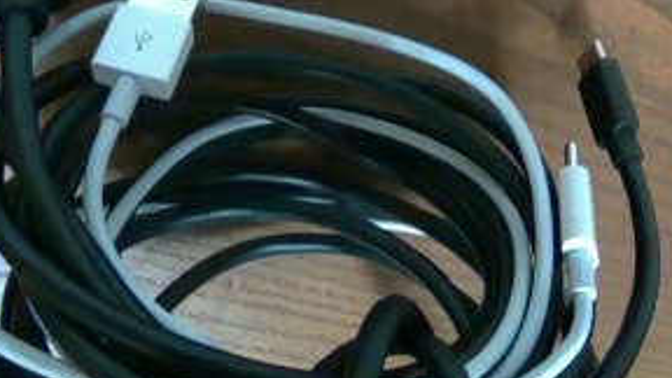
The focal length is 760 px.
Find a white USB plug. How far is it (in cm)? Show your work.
Pixel: (145, 43)
Endpoints: (117, 12), (192, 44)
Span in the image = sqrt((192 - 117)^2 + (44 - 12)^2) = 82 px
True span: about 1.3 cm
Depth = focal length * true span / span in the image = 760 * 1.3 / 82 = 12.0 cm
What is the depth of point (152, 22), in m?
0.126
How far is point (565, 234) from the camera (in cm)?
13.4
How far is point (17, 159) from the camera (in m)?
0.107
